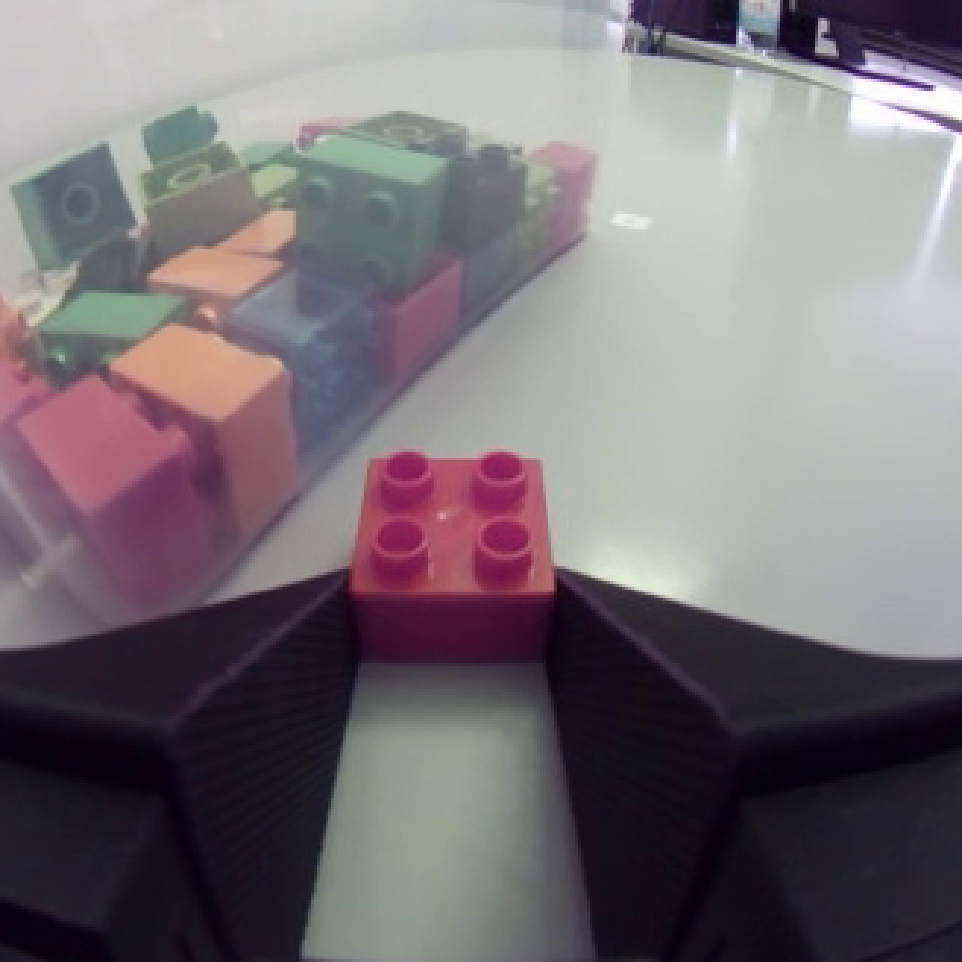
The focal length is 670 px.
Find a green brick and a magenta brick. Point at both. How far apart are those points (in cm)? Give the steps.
Green brick: pixel (371, 192), depth ≈ 12.2 cm
Magenta brick: pixel (456, 564), depth ≈ 10.2 cm
Offset in the image plane ≈ 6.8 cm
Depth offset = 12.2 - 10.2 = 2.0 cm
Distance = √(offset in the image plane² + depth offset²) = √(6.8² + 2.0²) = 7.1 cm
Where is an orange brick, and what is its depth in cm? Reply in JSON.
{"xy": [215, 385], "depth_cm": 10.4}
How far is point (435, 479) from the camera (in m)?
0.118
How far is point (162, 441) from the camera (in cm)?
9.8
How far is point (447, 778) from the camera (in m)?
0.090
